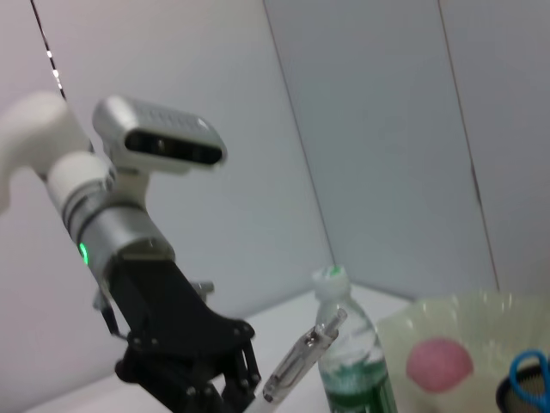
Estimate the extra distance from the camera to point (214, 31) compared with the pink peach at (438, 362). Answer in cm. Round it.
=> 38
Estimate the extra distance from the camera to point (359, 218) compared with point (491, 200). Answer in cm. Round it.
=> 27
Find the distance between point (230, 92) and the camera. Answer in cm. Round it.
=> 92
